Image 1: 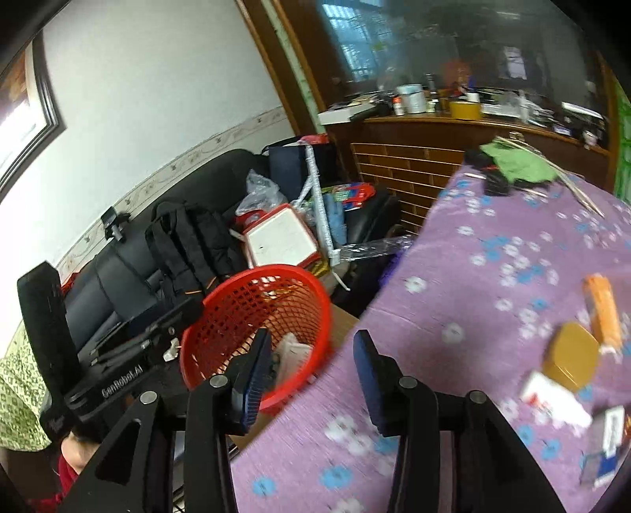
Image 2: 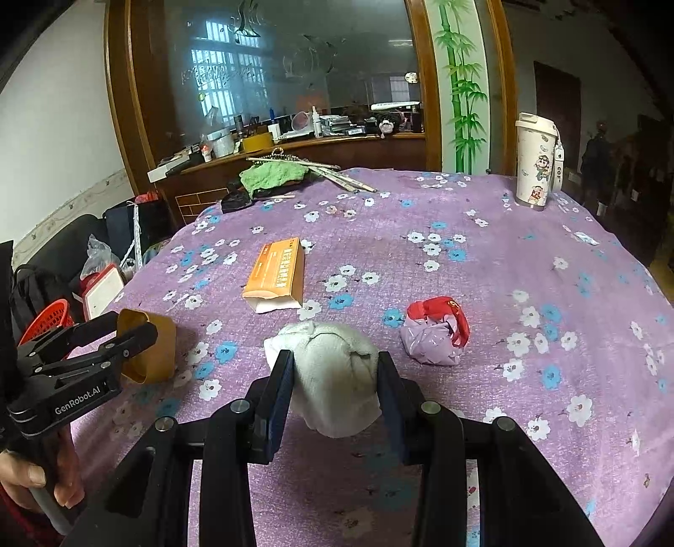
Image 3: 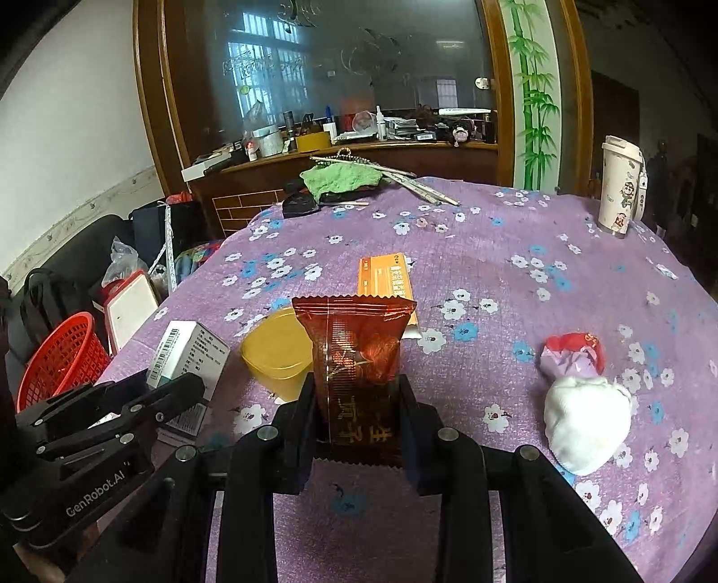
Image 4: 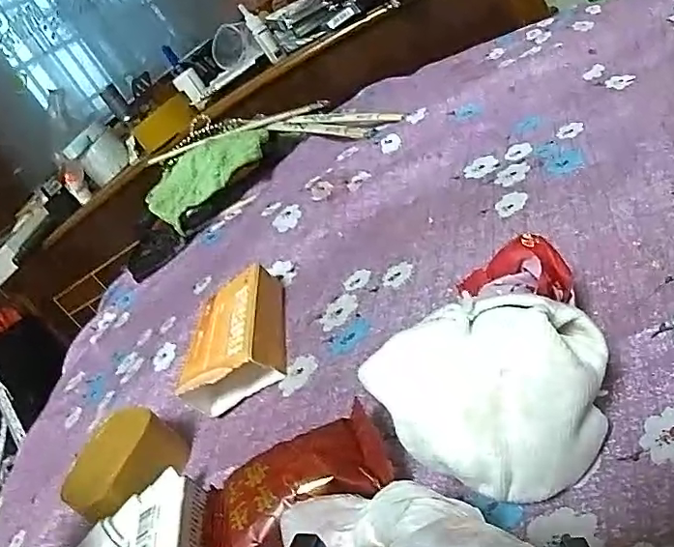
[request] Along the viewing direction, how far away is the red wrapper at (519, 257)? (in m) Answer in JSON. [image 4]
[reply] {"value_m": 0.217}
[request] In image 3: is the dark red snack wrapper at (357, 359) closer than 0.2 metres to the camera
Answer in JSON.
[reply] {"value": true}
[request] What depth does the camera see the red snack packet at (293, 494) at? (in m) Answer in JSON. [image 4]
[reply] {"value_m": 0.180}
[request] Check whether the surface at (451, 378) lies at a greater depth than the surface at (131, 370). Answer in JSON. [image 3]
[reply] {"value": false}
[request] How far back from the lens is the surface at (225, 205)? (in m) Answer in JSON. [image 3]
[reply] {"value_m": 0.998}
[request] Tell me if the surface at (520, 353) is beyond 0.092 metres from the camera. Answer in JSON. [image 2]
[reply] {"value": true}
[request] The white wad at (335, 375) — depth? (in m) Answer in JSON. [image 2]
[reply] {"value_m": 0.102}
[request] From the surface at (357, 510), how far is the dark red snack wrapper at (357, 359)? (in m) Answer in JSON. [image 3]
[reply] {"value_m": 0.096}
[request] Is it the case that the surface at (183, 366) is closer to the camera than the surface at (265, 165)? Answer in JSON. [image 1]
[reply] {"value": true}
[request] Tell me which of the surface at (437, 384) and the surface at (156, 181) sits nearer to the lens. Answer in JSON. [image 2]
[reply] {"value": "surface at (437, 384)"}
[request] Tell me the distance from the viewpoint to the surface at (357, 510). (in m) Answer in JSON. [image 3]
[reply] {"value_m": 0.124}
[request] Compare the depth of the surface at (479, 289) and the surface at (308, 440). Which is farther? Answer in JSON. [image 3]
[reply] {"value": "surface at (479, 289)"}
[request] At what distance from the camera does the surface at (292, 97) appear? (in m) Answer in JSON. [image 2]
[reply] {"value_m": 0.750}
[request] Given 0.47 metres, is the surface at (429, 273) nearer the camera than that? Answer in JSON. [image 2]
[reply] {"value": true}
